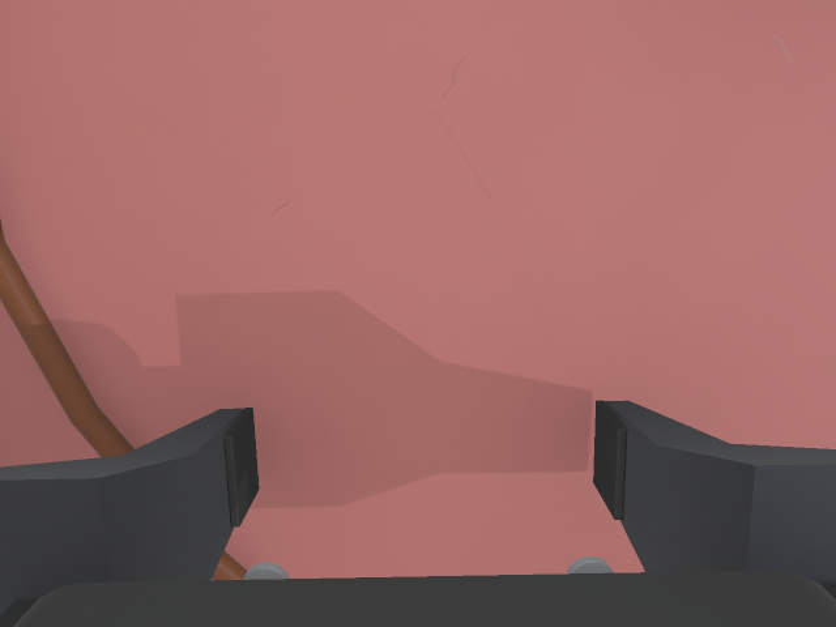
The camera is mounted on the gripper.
The side offset from the fingertips to the point at (813, 417) works out to 3.2 inches to the right.
From the look of it, the point at (813, 417) is 5.5 inches from the camera.
